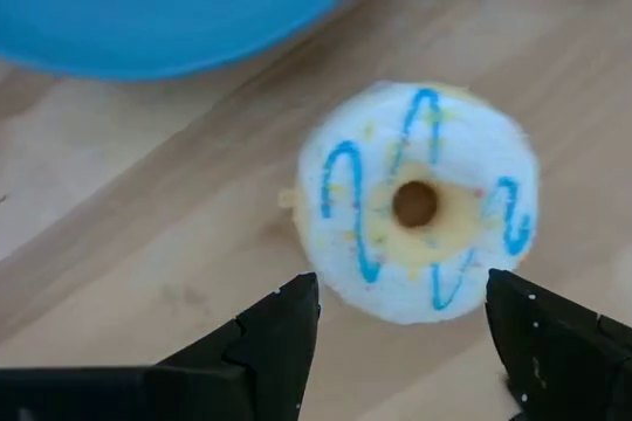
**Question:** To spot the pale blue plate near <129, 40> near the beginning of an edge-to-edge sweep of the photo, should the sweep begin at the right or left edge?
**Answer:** left

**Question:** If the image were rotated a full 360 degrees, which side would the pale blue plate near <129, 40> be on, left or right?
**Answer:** left

